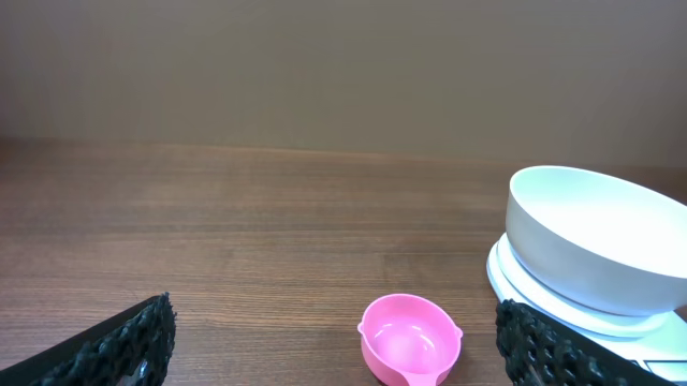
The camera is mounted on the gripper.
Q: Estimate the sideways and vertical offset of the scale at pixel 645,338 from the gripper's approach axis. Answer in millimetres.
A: right: 243 millimetres, down: 154 millimetres
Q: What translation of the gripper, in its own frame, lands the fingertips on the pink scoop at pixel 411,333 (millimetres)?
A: right: 56 millimetres, down: 156 millimetres, forward: 134 millimetres
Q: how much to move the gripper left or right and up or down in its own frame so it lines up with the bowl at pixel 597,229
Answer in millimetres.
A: right: 266 millimetres, down: 121 millimetres
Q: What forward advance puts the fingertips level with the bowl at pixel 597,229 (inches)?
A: approx. 9.4 inches
